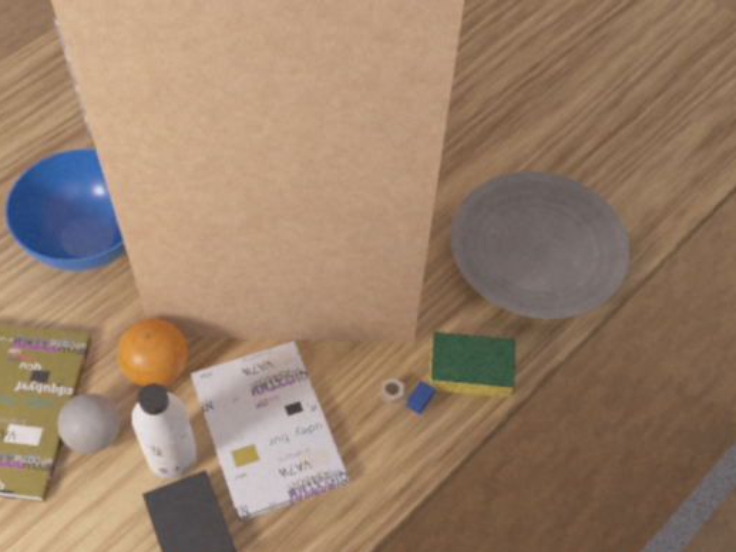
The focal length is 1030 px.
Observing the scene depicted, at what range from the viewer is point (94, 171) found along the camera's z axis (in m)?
1.30

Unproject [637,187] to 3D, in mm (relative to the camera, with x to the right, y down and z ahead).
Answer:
(358, -118, 1372)

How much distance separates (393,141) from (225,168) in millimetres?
160

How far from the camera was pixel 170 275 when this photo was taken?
1.11 metres

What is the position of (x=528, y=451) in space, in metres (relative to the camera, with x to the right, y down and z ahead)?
(0.318, 0.348, 2.017)

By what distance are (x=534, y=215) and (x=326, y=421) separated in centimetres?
39.6

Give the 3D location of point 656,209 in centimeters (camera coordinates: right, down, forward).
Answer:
(37.9, -8.6, 135.2)

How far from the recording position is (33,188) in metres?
1.28

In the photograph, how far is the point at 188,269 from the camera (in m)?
1.10

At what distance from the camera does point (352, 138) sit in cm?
91.9

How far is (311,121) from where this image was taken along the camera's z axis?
2.953ft

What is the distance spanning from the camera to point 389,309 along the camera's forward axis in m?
1.17

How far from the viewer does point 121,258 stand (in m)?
1.28

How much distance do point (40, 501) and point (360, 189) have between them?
19.53 inches

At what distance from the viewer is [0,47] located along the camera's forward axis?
100.65 inches
